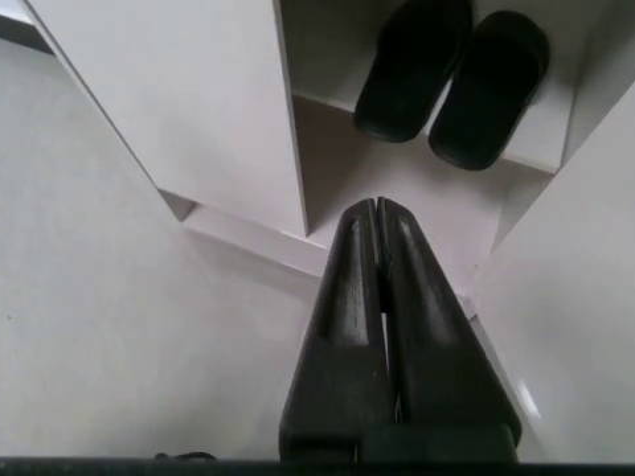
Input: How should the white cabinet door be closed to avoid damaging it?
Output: Slowly and gently
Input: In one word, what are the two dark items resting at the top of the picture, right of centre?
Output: Slippers
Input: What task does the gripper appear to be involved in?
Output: It appears to be storing slippers in, or retrieving them from, an open cabinet.
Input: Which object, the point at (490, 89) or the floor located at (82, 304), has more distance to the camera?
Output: the floor located at (82, 304)
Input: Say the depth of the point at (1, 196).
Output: about 96.7 centimeters
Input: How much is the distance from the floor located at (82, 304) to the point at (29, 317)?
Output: about 9.7 centimeters
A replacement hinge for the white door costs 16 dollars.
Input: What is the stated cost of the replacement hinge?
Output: 16 dollars
